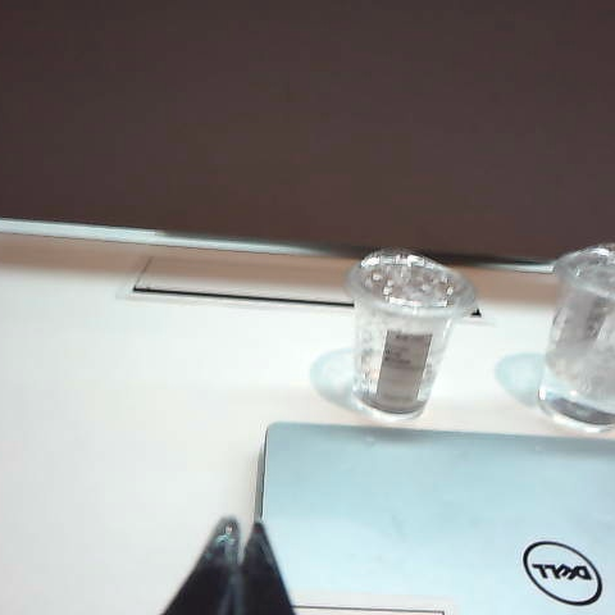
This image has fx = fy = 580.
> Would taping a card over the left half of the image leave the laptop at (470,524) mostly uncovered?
yes
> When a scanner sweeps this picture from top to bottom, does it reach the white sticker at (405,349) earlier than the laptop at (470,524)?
yes
